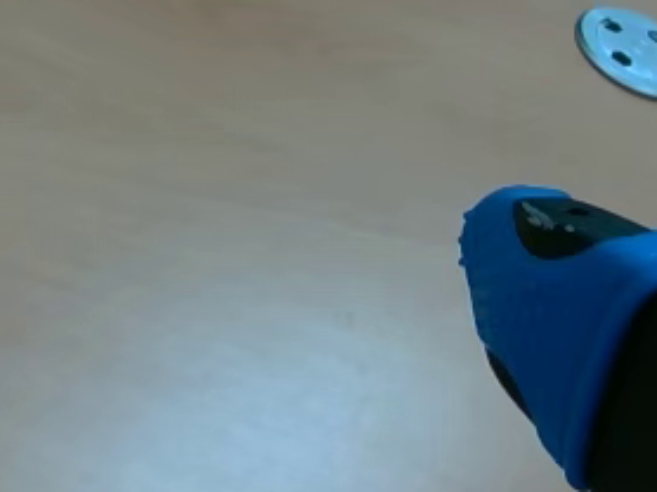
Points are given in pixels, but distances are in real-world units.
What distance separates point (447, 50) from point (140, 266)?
233mm

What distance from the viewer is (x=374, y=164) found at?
0.449 m

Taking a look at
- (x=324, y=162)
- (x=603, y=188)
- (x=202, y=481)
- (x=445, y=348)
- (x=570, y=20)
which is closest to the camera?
(x=202, y=481)

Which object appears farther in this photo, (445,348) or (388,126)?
(388,126)

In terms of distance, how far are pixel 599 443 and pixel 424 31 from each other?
0.442 m

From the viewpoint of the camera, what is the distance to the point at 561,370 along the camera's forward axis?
10.3cm

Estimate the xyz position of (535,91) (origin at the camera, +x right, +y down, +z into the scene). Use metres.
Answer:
(0.111, -0.085, 0.523)

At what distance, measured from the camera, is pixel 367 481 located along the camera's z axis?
35.5cm

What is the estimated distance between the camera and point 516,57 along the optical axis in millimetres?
534

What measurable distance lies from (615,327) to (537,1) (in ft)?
1.690

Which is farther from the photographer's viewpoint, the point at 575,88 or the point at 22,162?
the point at 575,88

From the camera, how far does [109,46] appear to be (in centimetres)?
43.2

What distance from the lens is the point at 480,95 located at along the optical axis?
1.655 feet

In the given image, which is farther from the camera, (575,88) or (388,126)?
(575,88)

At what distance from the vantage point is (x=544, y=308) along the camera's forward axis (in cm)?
10.5

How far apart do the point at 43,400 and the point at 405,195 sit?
0.199 meters

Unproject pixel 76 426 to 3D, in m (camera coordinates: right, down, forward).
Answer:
(-0.090, 0.065, 0.325)

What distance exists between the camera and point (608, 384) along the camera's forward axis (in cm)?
9.8

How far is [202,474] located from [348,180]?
16.2 cm

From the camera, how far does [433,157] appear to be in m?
0.465

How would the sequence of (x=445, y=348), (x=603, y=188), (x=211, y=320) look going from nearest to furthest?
(x=211, y=320)
(x=445, y=348)
(x=603, y=188)

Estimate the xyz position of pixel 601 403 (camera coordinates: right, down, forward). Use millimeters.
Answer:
(27, 16, 99)
